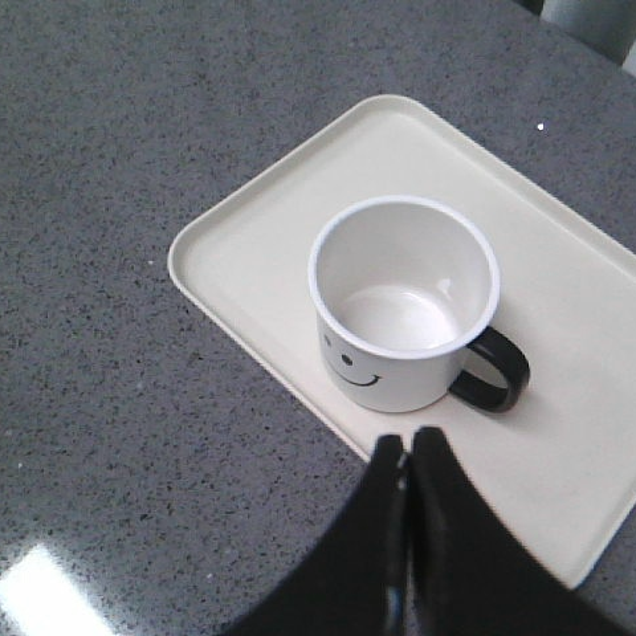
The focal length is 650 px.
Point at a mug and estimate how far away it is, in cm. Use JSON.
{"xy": [403, 274], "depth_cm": 38.8}
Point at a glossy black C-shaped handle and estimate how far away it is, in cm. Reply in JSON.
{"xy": [492, 345], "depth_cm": 31.0}
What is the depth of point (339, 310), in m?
0.383
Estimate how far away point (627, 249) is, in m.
0.427
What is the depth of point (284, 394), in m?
0.372
